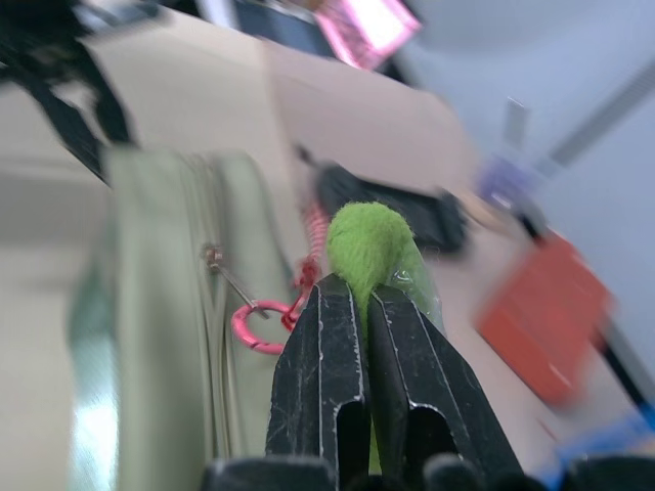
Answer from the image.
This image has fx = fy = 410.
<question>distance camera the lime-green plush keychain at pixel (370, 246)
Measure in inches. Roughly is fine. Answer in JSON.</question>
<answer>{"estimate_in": 4}</answer>
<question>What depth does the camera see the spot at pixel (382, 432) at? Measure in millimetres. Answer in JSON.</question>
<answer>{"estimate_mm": 68}</answer>
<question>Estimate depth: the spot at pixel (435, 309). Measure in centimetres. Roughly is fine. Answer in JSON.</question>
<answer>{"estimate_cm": 11}</answer>
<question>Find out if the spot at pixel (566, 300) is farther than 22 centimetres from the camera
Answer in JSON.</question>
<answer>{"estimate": true}</answer>
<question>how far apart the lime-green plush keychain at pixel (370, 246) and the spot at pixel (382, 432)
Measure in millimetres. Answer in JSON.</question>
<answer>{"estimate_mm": 42}</answer>
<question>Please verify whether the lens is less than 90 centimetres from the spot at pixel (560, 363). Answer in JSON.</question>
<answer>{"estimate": true}</answer>
